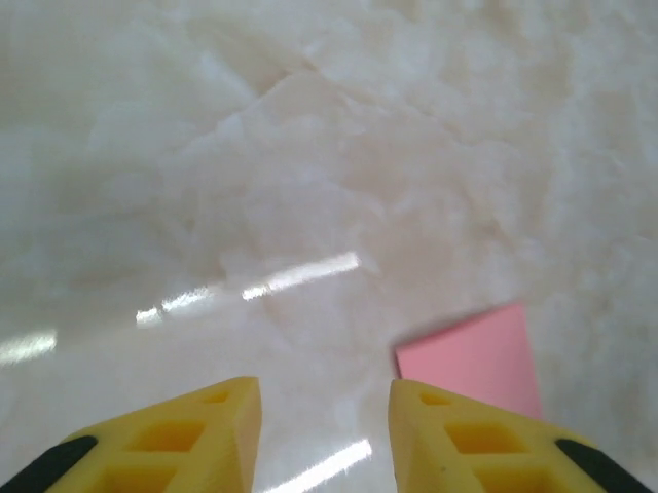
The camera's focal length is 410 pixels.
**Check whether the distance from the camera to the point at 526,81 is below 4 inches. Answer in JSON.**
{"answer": false}

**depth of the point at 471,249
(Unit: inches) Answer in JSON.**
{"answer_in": 8.4}

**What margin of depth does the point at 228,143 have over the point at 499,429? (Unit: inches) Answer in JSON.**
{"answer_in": 3.0}

